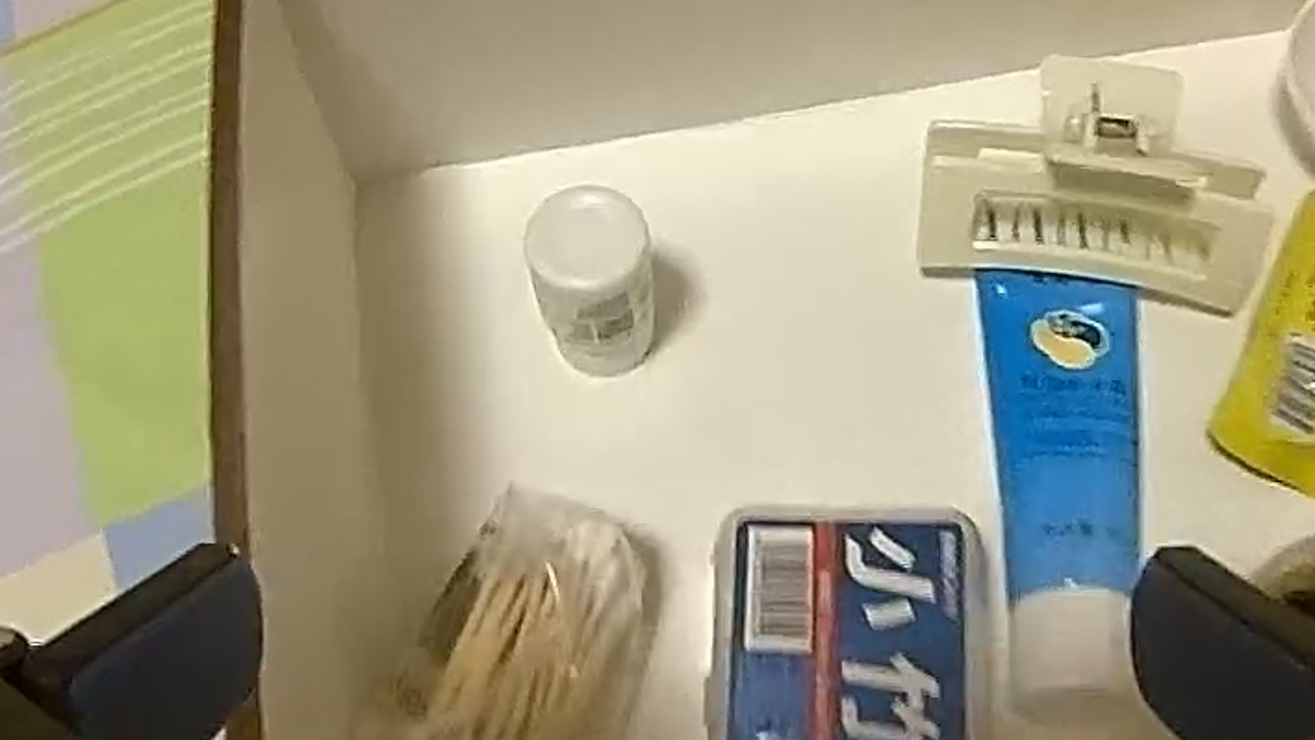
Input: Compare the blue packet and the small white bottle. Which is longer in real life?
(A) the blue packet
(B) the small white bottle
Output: A
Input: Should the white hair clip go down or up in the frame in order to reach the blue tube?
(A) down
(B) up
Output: A
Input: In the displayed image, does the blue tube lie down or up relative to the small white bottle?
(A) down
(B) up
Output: A
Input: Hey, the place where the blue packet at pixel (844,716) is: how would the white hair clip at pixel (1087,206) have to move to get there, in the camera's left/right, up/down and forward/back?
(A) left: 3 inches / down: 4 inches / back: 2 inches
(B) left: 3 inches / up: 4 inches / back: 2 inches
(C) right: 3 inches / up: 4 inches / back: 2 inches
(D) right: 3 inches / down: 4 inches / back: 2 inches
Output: A
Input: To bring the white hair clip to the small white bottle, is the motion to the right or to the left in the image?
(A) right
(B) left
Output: B
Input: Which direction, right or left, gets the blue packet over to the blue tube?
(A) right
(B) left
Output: A
